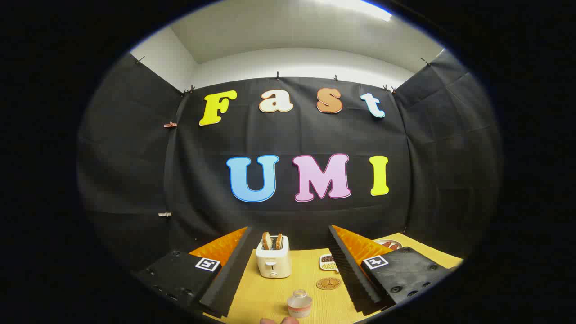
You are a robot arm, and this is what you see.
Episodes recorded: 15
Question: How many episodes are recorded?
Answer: 15 episodes

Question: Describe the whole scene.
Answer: A wide fisheye view shows a light wooden table with a white toaster holding bread, a small clear container and a few other items. Two black and orange gripper jaws with square markers reach in from the lower edge. Behind the table, black cloth hangs with large colorful letters spelling "Fast UMI".

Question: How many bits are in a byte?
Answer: Eight bits

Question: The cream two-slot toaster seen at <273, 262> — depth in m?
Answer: Approximately 0.394 m.

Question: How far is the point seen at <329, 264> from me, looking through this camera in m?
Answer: Approximately 0.480 m.

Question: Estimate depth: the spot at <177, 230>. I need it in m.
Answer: Approximately 0.681 m.

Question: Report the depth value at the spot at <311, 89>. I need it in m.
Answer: Approximately 0.950 m.

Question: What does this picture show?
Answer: A fisheye view of a gripper's two jaws over a wooden table with a white toaster, in front of black cloth with colorful letters.

